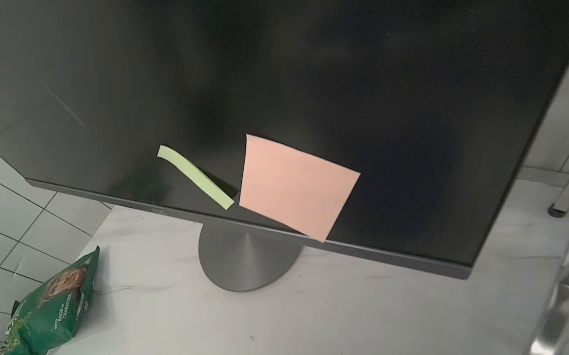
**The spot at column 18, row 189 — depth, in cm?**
I'd estimate 58.4 centimetres.

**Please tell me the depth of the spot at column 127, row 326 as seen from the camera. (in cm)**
Estimated at 48.7 centimetres.

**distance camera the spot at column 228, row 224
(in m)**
0.302 metres.

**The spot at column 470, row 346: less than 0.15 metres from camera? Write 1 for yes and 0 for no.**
0

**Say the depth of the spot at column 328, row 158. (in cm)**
Looks like 18.8 centimetres.

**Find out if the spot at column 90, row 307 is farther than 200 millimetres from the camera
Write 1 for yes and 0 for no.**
1

